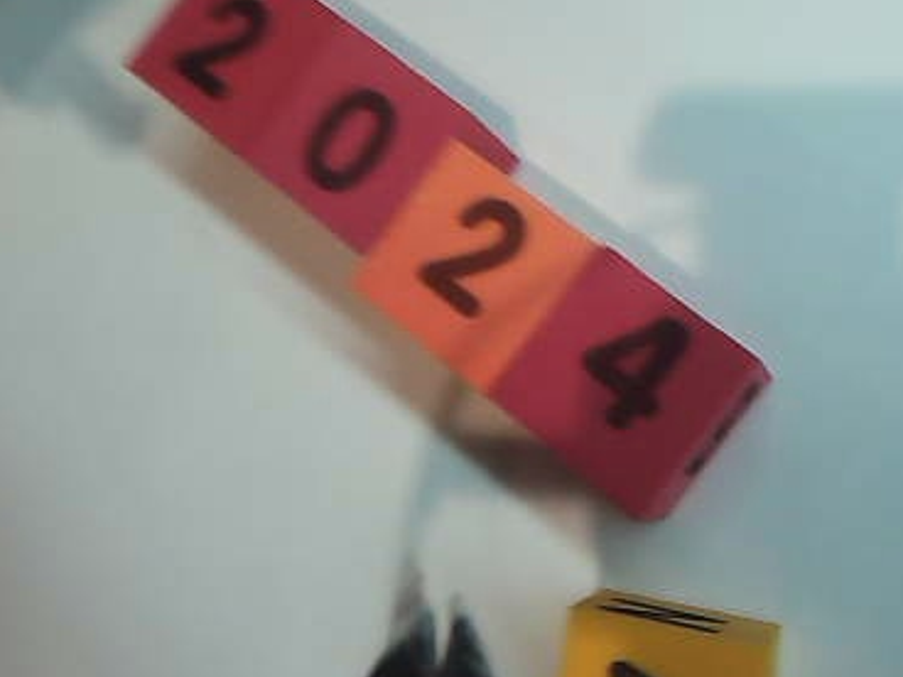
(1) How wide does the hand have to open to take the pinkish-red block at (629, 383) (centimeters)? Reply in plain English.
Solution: Side to side, the width of the pinkish-red block at (629, 383) is about 5.3 cm.
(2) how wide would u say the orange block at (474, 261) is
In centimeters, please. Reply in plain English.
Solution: The real-world width of the orange block at (474, 261) is close to 5.0 cm.
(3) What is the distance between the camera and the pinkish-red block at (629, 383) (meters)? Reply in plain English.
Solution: The pinkish-red block at (629, 383) sits 0.283 m from the camera.
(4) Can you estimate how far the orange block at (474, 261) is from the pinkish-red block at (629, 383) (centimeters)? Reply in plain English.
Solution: Measured point to point, the pinkish-red block at (629, 383) and the orange block at (474, 261) are 5.3 cm apart.
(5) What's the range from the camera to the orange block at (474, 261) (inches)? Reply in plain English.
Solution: The depth of the orange block at (474, 261) is 11.8 in.
